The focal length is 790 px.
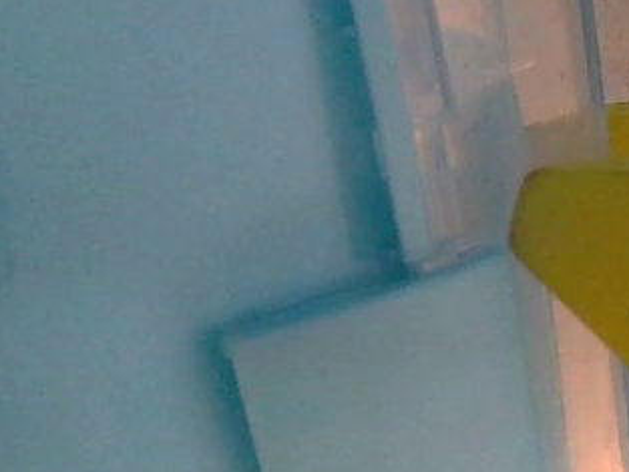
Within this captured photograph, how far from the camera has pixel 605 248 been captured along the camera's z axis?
0.12 metres

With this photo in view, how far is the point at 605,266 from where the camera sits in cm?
11.7

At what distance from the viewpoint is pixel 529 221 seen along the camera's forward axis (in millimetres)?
132

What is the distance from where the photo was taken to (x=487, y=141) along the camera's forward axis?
0.14m

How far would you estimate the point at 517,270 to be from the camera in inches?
5.42

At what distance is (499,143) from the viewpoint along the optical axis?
140mm

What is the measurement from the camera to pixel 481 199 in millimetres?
137
